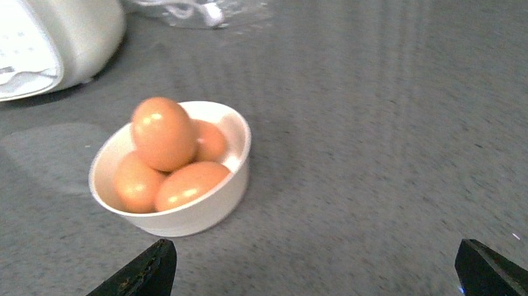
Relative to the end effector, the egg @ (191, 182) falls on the left.
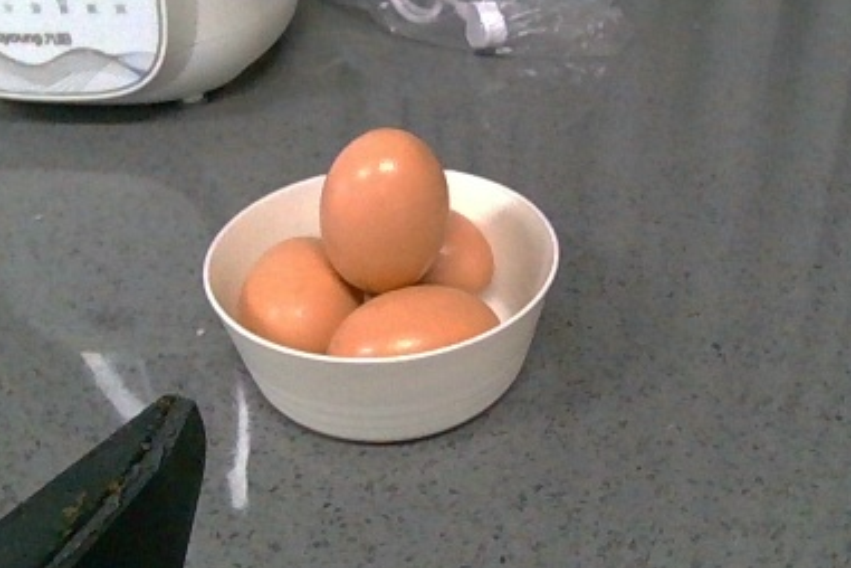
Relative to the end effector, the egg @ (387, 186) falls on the left.
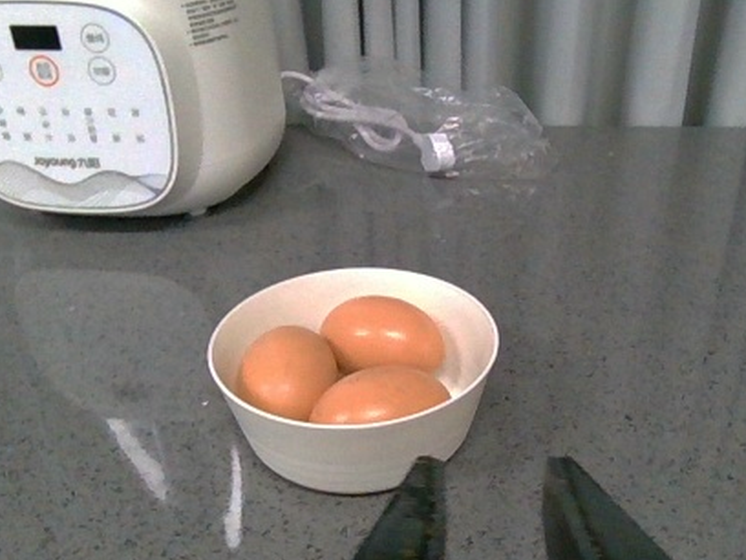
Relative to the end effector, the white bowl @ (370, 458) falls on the left.
